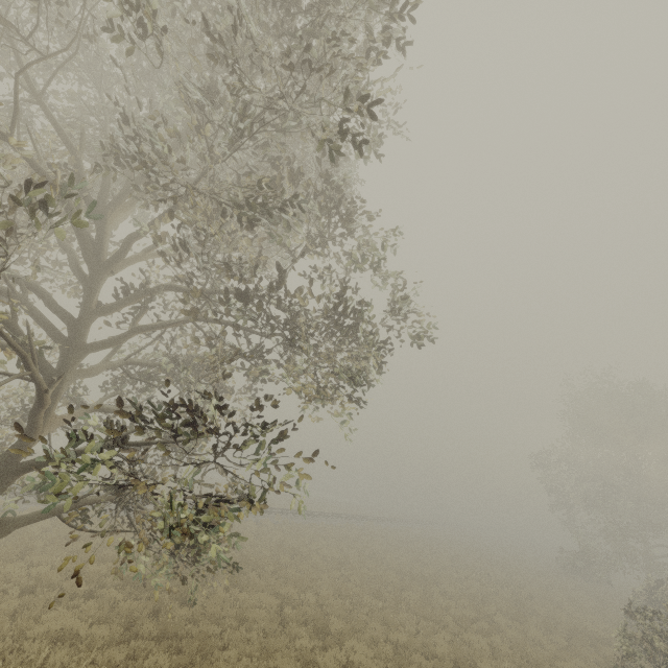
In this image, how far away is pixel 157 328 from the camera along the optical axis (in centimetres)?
855

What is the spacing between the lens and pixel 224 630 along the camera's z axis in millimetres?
9891

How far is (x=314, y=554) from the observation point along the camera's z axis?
61.9 feet

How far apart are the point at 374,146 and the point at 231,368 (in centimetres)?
670

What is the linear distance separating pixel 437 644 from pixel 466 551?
2552 cm

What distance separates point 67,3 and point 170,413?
725 centimetres

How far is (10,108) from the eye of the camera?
8523 mm

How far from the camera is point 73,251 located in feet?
28.1

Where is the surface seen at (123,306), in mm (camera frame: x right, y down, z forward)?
(-5180, -681, 8227)

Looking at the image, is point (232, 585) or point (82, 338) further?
point (232, 585)

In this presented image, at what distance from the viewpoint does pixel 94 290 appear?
8117 mm

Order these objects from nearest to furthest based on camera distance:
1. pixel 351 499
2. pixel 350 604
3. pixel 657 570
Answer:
pixel 350 604
pixel 657 570
pixel 351 499

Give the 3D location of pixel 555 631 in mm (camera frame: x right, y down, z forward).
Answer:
(10314, 13857, 15531)

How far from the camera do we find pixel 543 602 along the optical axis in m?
20.2

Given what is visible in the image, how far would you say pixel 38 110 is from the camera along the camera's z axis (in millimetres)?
9227

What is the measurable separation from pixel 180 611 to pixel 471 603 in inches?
524

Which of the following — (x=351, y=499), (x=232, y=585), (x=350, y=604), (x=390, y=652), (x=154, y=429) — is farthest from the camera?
(x=351, y=499)

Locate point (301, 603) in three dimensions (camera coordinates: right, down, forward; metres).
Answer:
(-1.26, 10.34, 12.80)

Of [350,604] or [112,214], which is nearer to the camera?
[112,214]

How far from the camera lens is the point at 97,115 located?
31.0 feet

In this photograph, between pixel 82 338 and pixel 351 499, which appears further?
pixel 351 499

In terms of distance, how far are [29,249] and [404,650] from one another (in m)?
16.8
